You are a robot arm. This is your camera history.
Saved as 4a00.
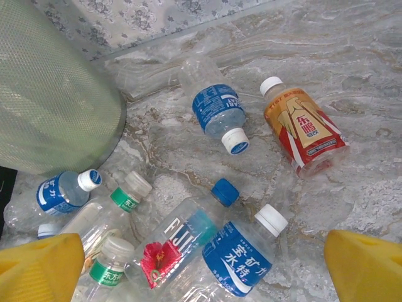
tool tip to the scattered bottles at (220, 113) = 23 cm
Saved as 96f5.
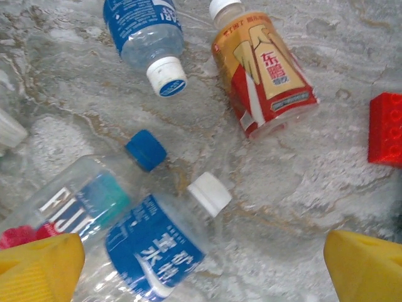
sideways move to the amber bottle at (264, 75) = 5 cm right
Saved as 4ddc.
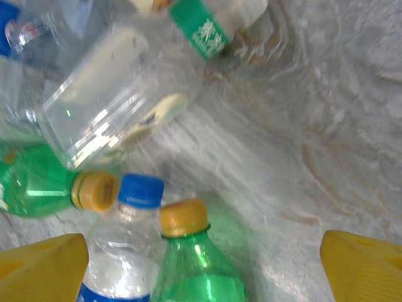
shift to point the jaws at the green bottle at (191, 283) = 1 cm left / 6 cm down
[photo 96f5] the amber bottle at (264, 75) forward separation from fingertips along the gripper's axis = 12 cm
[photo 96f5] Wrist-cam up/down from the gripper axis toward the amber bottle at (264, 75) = up
